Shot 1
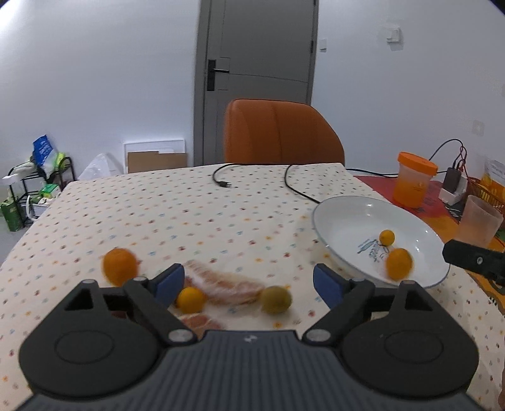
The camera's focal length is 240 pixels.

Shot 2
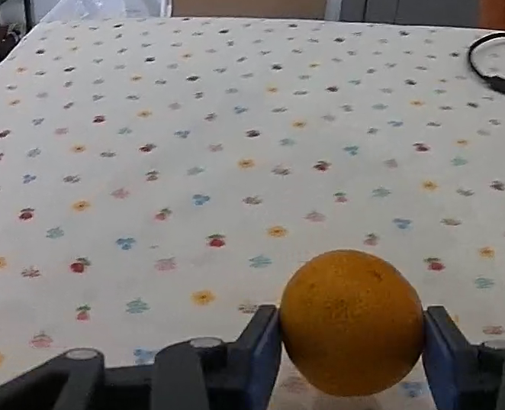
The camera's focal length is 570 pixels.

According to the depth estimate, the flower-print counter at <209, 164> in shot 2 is 27.7 cm from the camera.
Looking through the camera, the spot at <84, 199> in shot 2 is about 25.3 cm away.
